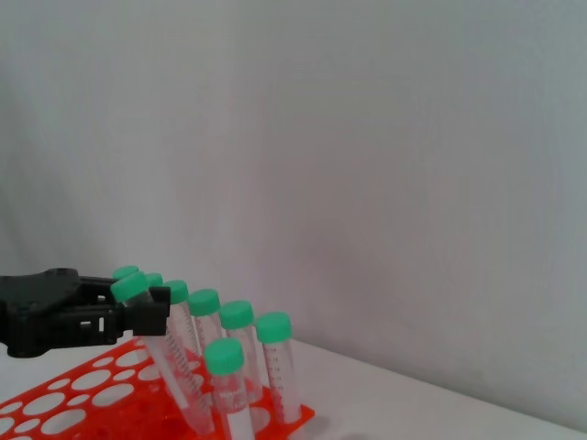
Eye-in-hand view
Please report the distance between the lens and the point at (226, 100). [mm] 523 mm
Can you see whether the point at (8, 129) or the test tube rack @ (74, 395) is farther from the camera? The point at (8, 129)
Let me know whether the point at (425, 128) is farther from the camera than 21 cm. Yes
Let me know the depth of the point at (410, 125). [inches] 16.3 in
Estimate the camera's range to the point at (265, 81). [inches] 19.1 in
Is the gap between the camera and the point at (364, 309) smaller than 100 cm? Yes
